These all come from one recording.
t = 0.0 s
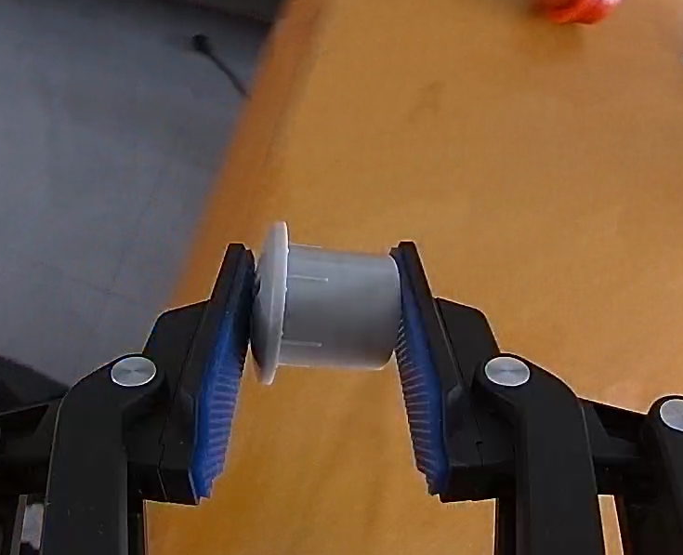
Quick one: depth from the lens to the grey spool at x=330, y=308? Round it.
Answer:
11 cm from the camera.
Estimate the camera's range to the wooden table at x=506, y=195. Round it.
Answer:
It's about 22 cm away.
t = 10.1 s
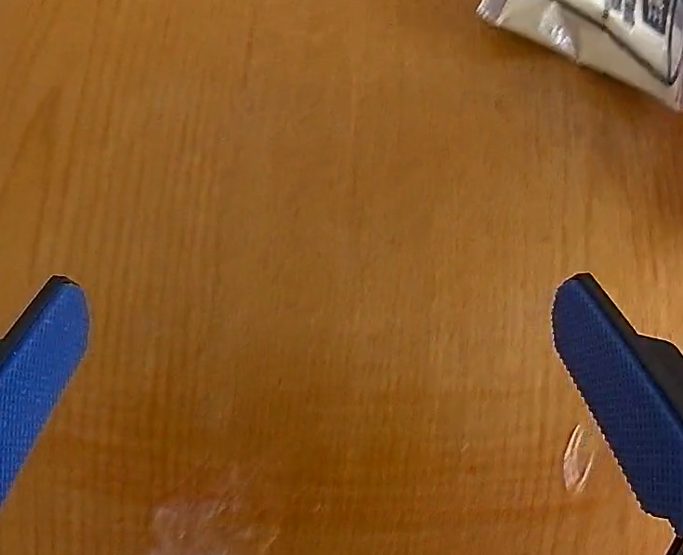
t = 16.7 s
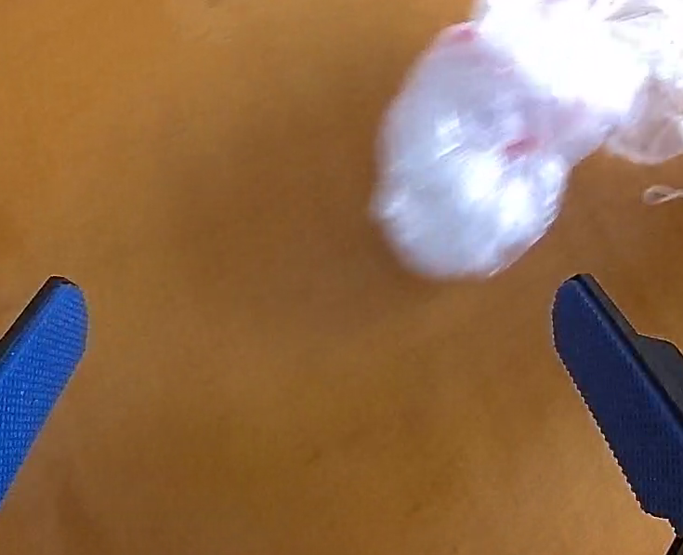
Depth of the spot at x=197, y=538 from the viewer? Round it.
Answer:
Approximately 15 cm.
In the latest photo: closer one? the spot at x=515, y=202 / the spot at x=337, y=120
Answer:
The spot at x=515, y=202 sits closer.
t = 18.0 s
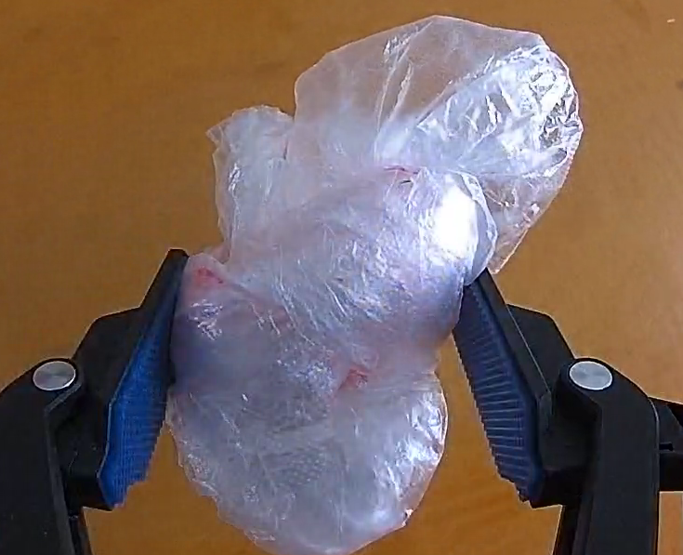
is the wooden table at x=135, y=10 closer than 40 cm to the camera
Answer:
Yes
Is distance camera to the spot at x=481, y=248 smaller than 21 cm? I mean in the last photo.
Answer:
Yes
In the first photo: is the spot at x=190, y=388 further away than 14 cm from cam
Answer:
No
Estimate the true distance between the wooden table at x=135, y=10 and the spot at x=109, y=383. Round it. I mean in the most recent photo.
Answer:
Just about 21 cm.
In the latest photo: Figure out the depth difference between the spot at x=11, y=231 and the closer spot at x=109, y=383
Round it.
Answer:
Close to 11 cm.
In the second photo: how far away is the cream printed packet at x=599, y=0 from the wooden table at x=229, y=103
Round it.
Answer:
Around 15 cm, point to point.
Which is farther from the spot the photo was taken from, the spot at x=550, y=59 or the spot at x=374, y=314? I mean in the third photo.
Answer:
My answer is the spot at x=374, y=314.
